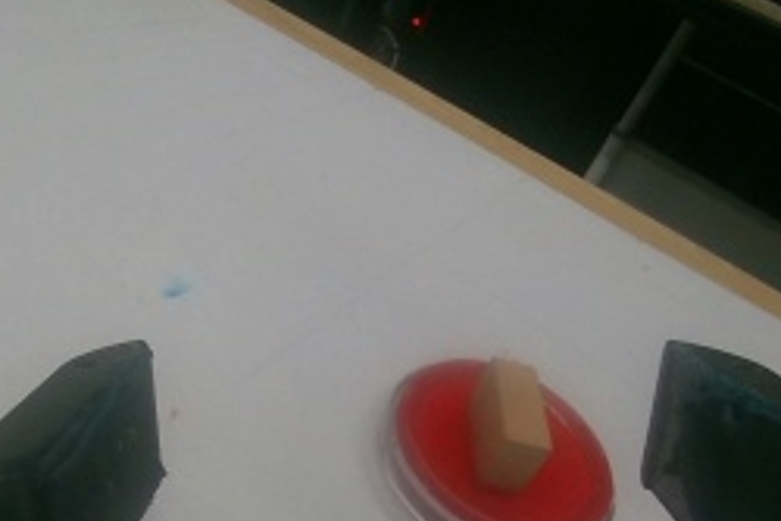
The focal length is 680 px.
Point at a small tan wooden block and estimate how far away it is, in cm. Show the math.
Pixel: (507, 419)
Edge pixels: (503, 359), (517, 489)
Size in pixels = √((517 - 503)² + (489 - 359)²) = 131 px
Physical size ≈ 4.1 cm
Distance = focal length × physical size / size in pixels = 680 × 4.1 / 131 = 21.3 cm
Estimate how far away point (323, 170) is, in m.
0.35
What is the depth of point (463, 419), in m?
0.22
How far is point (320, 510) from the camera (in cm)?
20.0
